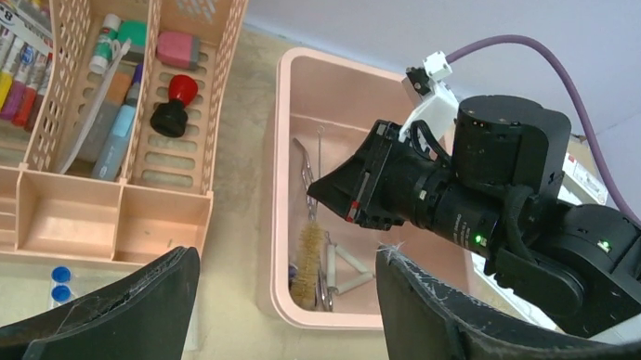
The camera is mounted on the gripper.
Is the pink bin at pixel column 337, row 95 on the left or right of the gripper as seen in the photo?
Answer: right
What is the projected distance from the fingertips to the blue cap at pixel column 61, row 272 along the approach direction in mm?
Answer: 87 mm
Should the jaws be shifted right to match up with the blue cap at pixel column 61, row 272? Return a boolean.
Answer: false
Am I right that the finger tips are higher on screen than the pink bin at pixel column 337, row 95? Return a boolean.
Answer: false
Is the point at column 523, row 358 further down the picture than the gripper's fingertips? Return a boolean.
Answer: true
